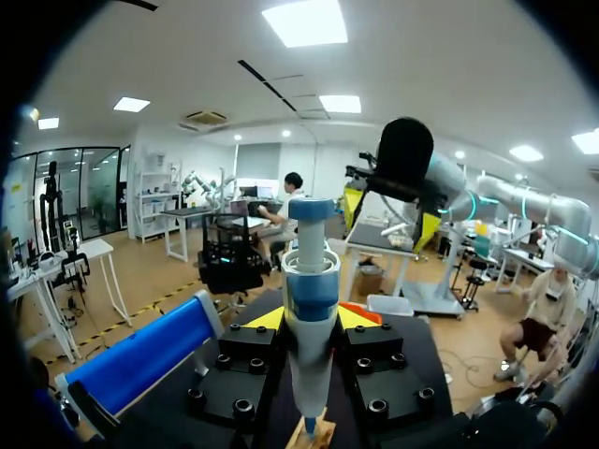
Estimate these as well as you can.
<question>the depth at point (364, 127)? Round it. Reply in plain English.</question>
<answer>The z-distance from the camera to point (364, 127) is 3.4 m.</answer>
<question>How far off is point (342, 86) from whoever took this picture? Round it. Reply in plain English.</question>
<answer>In this image, the depth of point (342, 86) is roughly 2.1 m.</answer>
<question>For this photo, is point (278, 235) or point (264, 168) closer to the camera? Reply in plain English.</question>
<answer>From the camera's viewpoint, the closer of point (278, 235) and point (264, 168) is point (278, 235).</answer>
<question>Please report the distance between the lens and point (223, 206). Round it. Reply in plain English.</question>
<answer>From the viewpoint of this photo, point (223, 206) is 2.7 m away.</answer>
